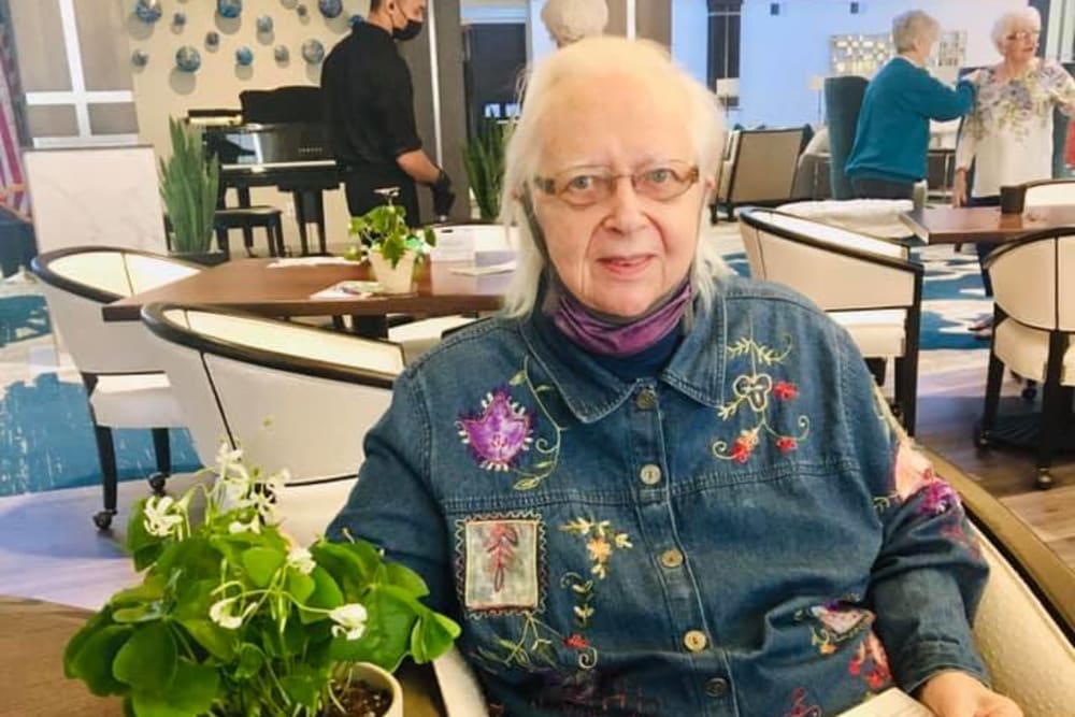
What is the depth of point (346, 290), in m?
2.72
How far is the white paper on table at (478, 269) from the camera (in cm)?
296.1
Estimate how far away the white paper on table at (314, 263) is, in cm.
343.1
